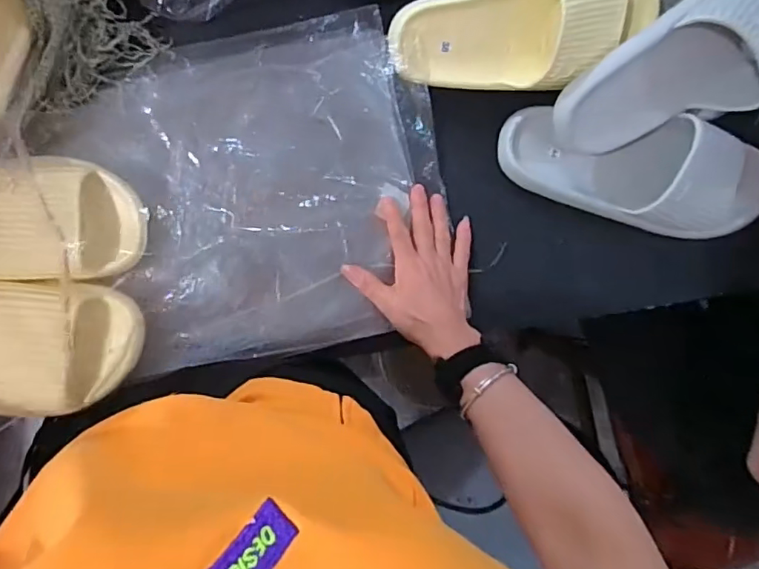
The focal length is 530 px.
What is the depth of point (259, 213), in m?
0.495
